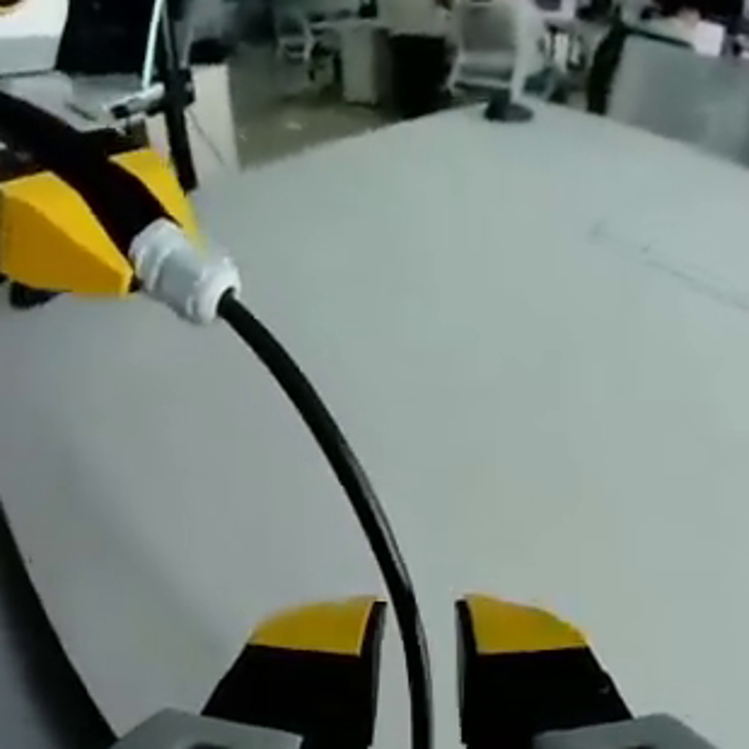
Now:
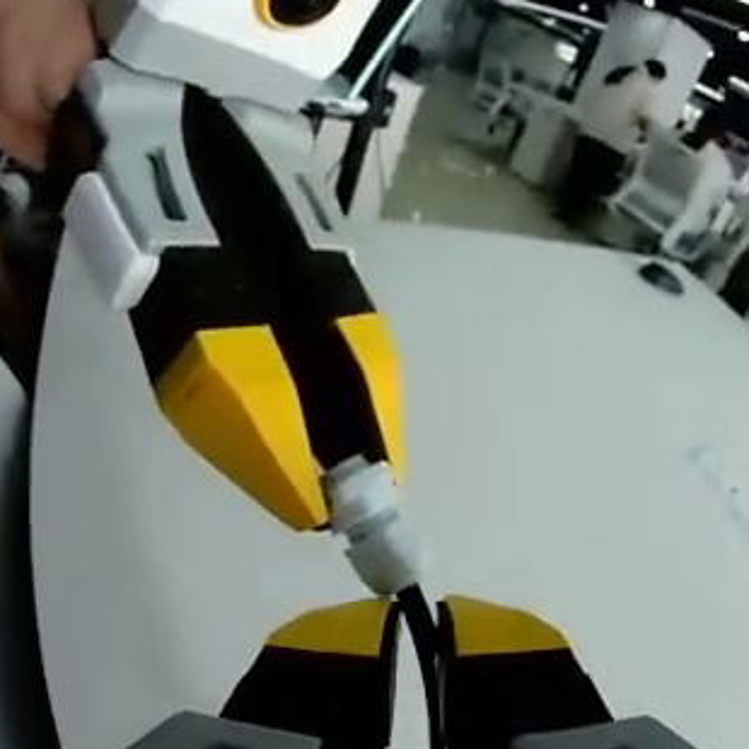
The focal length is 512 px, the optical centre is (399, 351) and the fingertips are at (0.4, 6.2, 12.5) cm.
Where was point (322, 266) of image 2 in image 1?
[91, 137]
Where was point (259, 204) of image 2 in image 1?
[32, 121]
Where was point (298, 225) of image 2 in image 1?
[65, 122]
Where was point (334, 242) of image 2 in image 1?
[101, 126]
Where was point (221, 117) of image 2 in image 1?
out of view
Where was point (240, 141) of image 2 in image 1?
[10, 99]
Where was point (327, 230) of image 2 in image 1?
[95, 122]
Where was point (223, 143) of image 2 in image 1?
out of view
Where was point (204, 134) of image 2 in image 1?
out of view
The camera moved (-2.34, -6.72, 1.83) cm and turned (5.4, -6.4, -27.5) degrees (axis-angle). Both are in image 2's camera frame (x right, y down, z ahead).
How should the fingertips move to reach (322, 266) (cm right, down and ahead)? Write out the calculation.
Match in image 1: (91, 137)
Lens distortion: too large to triangulate
Depth by eye ~ 13.1 cm
Right of the camera = (x - centre x) * depth / focal length = (322 - 399) * 13.1 / 512 = -2.0 cm
Down from the camera = (y - centre y) * depth / focal length = (266 - 351) * 13.1 / 512 = -2.2 cm
From the fingertips = (right, down, depth) - fingertips = (-2.0, -2.2, 13.1) - (0.4, 6.2, 12.5) = (-2.4, -8.4, 0.6) cm
Between the fingers? no
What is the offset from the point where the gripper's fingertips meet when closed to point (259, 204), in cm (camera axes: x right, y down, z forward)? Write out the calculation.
Match in image 1: (32, 121)
Lens distortion: too large to triangulate
Depth by eye ~ 13.1 cm
Right of the camera ~ -3.8 cm
Down from the camera ~ -4.0 cm
From the fingertips = (right, down, depth) - fingertips = (-3.8, -4.0, 13.1) - (0.4, 6.2, 12.5) = (-4.2, -10.2, 0.6) cm
Between the fingers? no
